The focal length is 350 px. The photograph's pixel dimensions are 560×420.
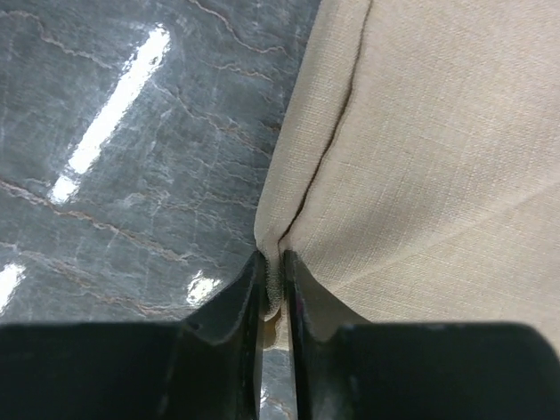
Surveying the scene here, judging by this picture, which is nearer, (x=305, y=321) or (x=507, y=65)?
(x=305, y=321)

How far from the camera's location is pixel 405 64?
131 mm

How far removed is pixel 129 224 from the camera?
5.56 inches

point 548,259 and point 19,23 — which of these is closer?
point 19,23

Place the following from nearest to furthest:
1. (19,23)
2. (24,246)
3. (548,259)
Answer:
(19,23), (24,246), (548,259)

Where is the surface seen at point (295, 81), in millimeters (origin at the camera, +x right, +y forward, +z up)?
(6, 133, 49)

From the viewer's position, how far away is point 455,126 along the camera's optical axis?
14.0 cm

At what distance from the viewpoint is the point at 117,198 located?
137 millimetres

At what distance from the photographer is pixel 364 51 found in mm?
126

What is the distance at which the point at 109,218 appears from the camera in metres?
0.139

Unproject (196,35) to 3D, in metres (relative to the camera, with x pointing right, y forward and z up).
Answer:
(-0.030, 0.123, 0.062)

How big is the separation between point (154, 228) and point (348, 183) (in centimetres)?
8.2

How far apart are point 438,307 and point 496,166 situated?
71 millimetres

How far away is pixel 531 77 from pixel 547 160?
0.036m

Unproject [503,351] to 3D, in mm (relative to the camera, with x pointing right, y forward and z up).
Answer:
(21, 33, -13)

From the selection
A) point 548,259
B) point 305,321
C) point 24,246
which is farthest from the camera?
point 548,259

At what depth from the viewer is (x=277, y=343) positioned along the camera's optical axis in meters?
0.157

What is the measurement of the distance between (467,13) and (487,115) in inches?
1.54

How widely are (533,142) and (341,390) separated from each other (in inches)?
5.83

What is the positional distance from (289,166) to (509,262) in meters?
0.119

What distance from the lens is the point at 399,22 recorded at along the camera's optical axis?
0.412 ft

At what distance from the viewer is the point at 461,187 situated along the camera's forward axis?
0.481 ft
